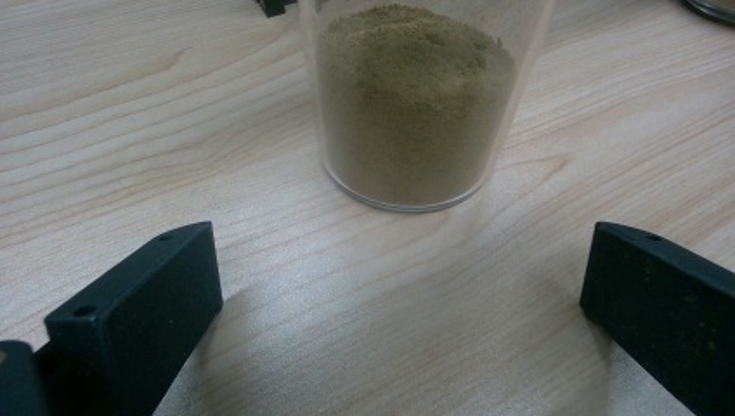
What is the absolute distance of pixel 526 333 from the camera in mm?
81

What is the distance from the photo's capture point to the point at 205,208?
98 mm

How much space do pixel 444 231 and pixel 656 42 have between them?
129 millimetres

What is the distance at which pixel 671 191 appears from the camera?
4.11 inches

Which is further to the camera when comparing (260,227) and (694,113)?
(694,113)

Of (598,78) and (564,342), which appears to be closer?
(564,342)

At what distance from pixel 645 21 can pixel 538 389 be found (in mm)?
163

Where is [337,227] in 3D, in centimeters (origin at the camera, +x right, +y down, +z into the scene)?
(-0.8, 0.5, 9.5)

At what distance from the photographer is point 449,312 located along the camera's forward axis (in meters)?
0.083

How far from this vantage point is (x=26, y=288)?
8.4cm

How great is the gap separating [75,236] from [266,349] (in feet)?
0.190

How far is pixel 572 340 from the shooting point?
0.080 metres

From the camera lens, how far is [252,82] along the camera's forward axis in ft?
0.419

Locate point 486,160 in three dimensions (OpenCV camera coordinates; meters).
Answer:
(0.030, -0.012, 0.094)

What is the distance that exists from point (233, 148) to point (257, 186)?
0.67 inches

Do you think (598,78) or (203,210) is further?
(598,78)

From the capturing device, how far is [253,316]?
0.269ft
